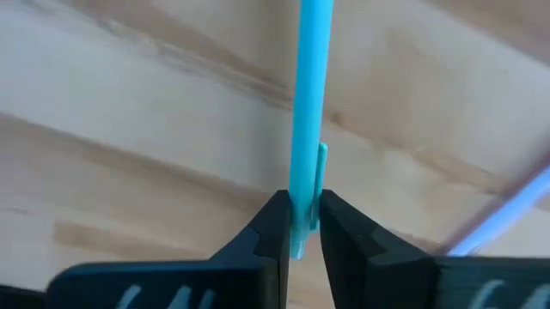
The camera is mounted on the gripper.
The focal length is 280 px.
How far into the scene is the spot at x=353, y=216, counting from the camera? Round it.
approx. 8 centimeters

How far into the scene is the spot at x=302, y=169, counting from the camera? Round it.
approx. 9 centimeters

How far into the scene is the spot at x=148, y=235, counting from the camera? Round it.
approx. 13 centimeters

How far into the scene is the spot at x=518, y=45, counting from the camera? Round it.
approx. 10 centimeters

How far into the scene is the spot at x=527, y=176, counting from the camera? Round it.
approx. 13 centimeters

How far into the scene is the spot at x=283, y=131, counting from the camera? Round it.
approx. 11 centimeters

